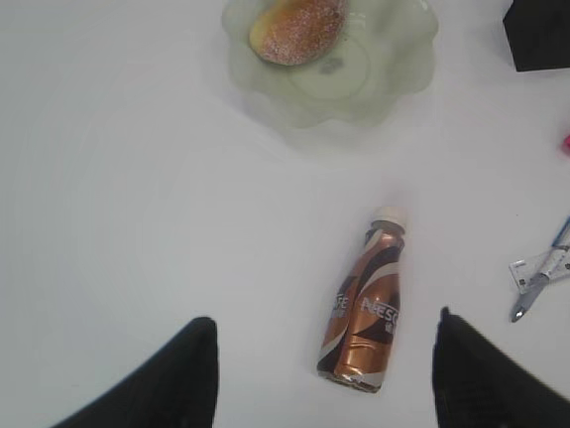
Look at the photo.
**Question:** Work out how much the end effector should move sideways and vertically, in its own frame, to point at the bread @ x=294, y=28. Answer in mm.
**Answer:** To line the gripper up with the bread @ x=294, y=28 in its own frame, it should move 28 millimetres to the left and 78 millimetres up.

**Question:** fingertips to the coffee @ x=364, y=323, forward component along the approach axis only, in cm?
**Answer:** Roughly 24.4 centimetres.

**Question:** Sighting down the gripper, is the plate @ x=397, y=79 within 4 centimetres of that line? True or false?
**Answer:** False

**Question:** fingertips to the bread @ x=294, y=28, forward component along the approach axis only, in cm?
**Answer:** About 42.1 centimetres along the axis.

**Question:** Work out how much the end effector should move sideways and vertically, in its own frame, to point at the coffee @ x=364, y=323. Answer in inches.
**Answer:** It's 1.3 inches to the right and 5.8 inches down in the gripper's frame.

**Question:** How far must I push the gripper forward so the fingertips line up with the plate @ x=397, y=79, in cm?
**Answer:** Something like 43.2 centimetres.

